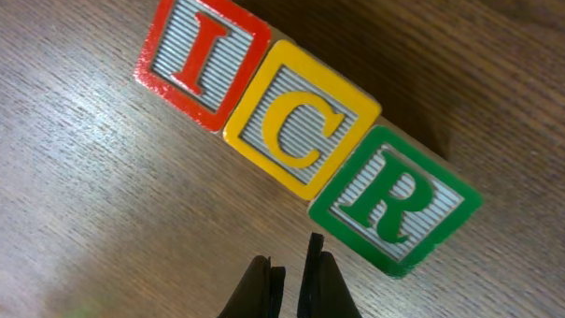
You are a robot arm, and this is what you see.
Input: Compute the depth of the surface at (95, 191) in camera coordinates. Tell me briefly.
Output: 5.3 in from the camera.
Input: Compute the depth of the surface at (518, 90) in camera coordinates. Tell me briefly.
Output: 3.4 in from the camera.
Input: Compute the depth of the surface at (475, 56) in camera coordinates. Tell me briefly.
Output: 3.4 in from the camera.
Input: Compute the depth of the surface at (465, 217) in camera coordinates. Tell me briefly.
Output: 2.8 in from the camera.
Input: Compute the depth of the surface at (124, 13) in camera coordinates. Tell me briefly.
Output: 4.3 in from the camera.
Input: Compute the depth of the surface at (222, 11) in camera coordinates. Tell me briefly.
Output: 2.8 in from the camera.
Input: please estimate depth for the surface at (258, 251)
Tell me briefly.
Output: 4.8 in.
